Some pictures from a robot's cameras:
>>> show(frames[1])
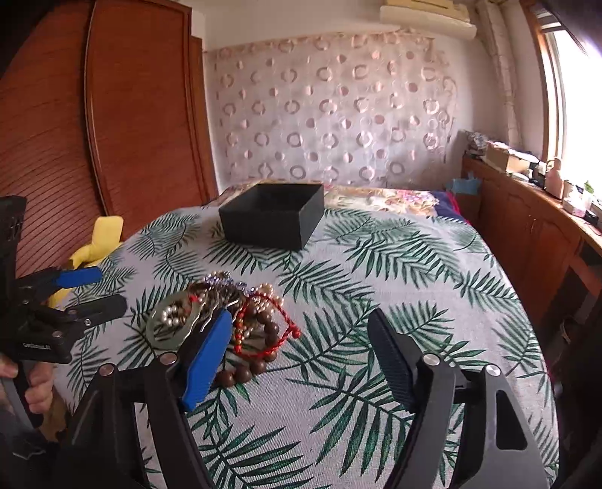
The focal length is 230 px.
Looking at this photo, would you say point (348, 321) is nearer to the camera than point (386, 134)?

yes

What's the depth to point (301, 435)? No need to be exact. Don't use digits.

twelve centimetres

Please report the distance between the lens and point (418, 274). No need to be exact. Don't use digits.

twenty-five centimetres

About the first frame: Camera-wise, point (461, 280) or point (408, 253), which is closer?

point (461, 280)

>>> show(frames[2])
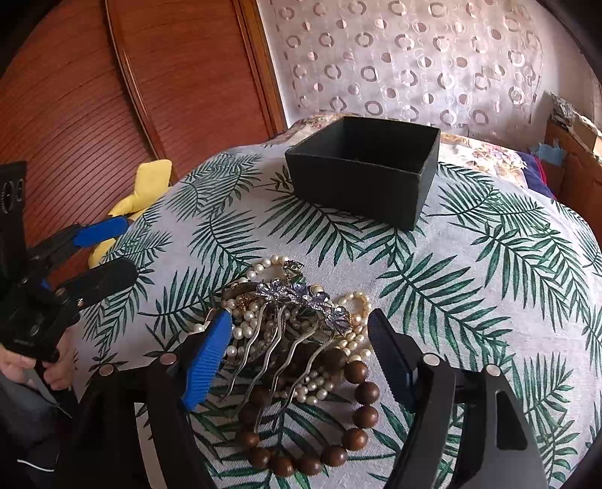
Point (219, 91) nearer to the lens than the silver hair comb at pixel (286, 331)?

no

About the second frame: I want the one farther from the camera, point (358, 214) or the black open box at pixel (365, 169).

point (358, 214)

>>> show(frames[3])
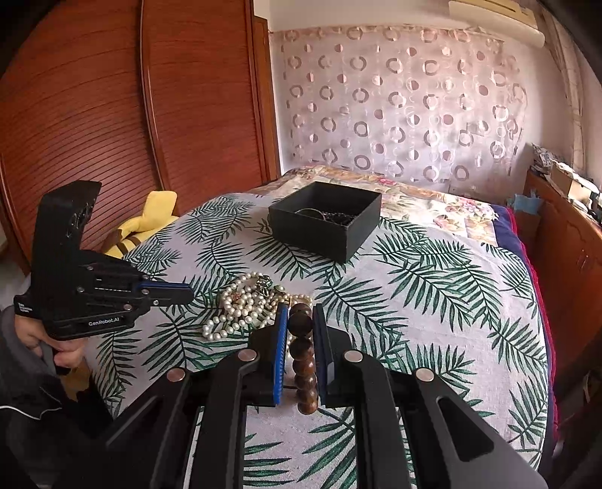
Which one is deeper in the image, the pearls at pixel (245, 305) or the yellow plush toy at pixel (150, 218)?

the yellow plush toy

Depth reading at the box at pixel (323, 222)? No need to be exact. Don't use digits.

twenty-eight centimetres

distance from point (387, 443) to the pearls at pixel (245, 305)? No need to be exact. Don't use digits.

twenty-two centimetres

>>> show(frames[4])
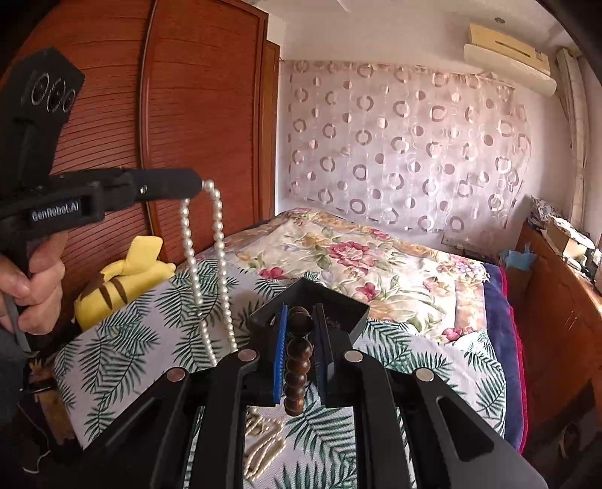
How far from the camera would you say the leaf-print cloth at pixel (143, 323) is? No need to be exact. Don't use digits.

thirty-four centimetres

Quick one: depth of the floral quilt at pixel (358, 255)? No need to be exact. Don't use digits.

one hundred fifteen centimetres

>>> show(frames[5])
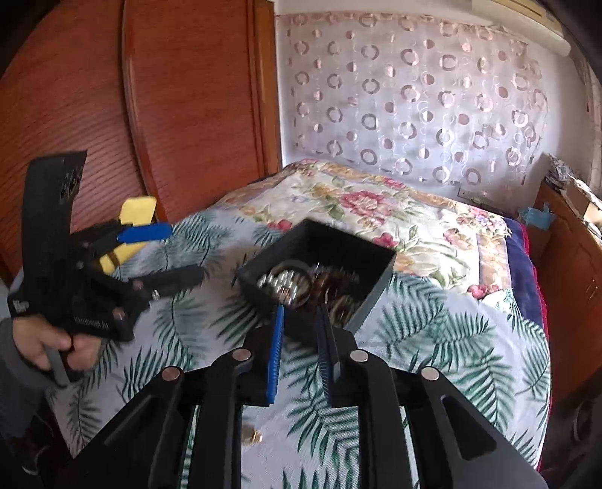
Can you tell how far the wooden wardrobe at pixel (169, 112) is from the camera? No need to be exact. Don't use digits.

seventy centimetres

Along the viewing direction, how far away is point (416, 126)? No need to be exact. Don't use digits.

one hundred forty-seven centimetres

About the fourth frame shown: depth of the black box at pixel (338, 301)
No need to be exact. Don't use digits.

thirty-five centimetres

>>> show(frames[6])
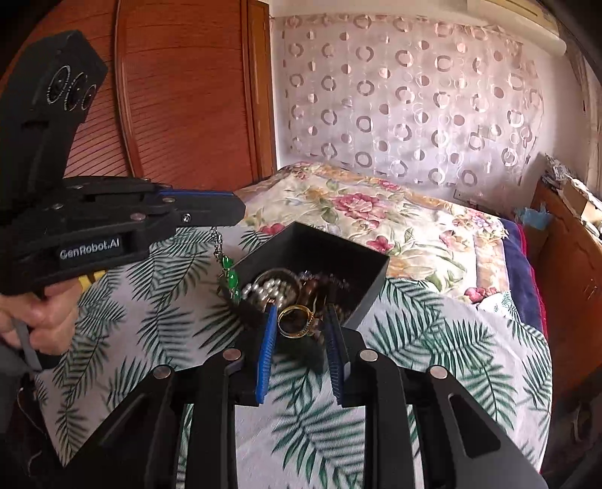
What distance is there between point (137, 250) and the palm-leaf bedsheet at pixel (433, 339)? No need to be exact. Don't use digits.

twenty-six centimetres

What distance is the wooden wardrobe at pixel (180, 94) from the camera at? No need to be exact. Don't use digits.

seventy-one centimetres

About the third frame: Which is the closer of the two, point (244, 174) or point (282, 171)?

point (244, 174)

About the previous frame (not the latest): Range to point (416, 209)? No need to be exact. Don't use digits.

one hundred centimetres

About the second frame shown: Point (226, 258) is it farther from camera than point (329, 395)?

yes

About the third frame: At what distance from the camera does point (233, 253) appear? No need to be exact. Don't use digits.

thirty-four centimetres

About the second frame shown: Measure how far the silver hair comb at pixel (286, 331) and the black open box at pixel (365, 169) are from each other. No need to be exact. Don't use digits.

thirteen centimetres

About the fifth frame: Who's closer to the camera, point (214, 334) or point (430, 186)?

point (214, 334)

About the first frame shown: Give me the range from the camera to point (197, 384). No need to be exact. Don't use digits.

seven centimetres

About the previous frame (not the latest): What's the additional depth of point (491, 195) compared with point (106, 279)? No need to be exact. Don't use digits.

one hundred twenty-eight centimetres

